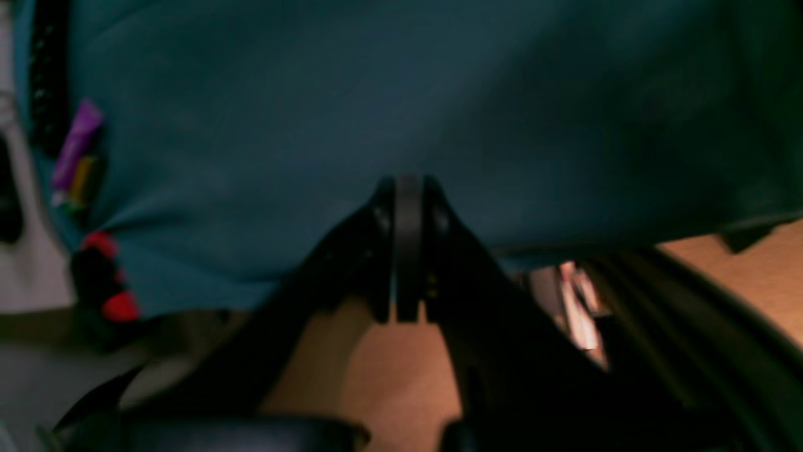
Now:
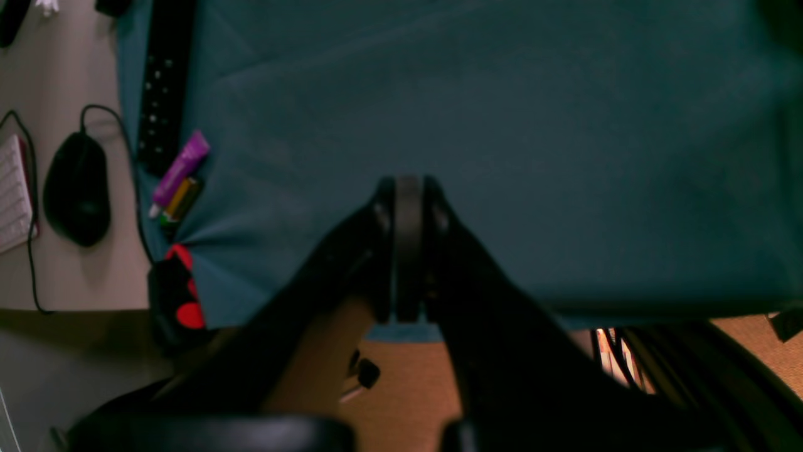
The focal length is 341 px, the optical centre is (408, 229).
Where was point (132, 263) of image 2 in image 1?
[52, 259]
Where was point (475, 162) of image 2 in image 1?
[402, 108]
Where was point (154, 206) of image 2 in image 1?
[56, 192]
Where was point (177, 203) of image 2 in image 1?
[81, 186]
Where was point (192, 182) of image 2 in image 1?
[91, 160]
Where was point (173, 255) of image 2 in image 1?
[89, 244]
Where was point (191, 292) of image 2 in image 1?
[119, 282]
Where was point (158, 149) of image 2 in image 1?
[48, 128]
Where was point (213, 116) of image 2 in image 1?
[101, 79]
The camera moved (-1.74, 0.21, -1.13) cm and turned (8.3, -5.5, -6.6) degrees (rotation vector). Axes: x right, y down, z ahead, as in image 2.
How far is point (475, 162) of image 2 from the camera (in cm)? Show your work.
Match in image 1: (402, 108)
Lens distortion: small
With the camera's turn undone = (402, 108) rotated by (-8.3, 5.5, 6.6) degrees = (445, 163)
Shift in x = 445 - 475 = -30 px
Pixels from centre = 445 - 408 = 37 px
Depth = (focal length * move right - pixels from centre * move ahead) / shift = (341 * (-1.74) - 37 * (-1.13)) / (-30) = (-593.34 - (-41.81)) / (-30) = -551.53 / (-30) = 18.4 cm
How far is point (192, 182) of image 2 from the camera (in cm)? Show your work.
Match in image 1: (91, 160)
Lens distortion: small
With the camera's turn undone = (91, 160) rotated by (-8.3, 5.5, 6.6) degrees = (160, 183)
Shift in x = 160 - 192 = -32 px
Pixels from centre = 160 - 408 = -248 px
Depth = (focal length * move right - pixels from centre * move ahead) / shift = (341 * (-1.74) - (-248) * (-1.13)) / (-32) = (-593.34 - 280.24) / (-32) = -873.58 / (-32) = 27.3 cm
